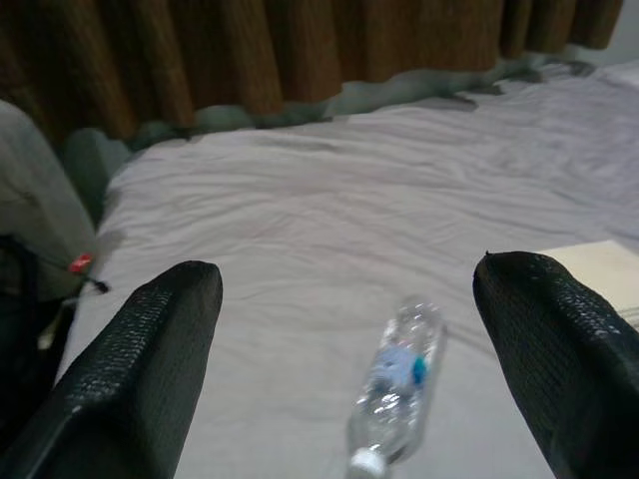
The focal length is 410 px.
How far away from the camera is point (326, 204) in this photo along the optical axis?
0.704 m

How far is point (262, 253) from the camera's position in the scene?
0.601 meters

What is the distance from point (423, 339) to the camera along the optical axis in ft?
1.493

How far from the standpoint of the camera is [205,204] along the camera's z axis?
725 mm

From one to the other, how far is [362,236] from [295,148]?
338mm

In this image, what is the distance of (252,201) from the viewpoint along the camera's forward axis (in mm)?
725

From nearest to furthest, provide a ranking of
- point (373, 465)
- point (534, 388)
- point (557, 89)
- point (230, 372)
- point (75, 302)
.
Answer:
point (534, 388) < point (373, 465) < point (230, 372) < point (75, 302) < point (557, 89)

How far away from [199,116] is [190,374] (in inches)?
36.71

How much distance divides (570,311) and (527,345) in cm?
1.2

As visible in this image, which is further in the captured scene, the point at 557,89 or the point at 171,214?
the point at 557,89

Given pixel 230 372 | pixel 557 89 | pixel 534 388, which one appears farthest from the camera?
pixel 557 89

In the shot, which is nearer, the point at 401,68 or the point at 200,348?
the point at 200,348

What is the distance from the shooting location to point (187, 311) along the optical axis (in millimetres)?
76

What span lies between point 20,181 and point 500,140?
0.863 metres

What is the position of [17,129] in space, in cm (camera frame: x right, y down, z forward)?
(-39.3, -14.2, 51.3)

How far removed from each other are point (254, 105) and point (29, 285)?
0.546 meters

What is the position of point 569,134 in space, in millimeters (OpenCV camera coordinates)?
(535, -229, 871)

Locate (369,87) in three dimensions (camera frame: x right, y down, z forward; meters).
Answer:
(0.117, -0.383, 1.015)

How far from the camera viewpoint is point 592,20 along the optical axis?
1029 millimetres

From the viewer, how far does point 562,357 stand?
67mm

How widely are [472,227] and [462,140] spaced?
12.85 inches

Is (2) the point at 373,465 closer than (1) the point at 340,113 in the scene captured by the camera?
Yes

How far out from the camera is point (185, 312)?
0.075 m
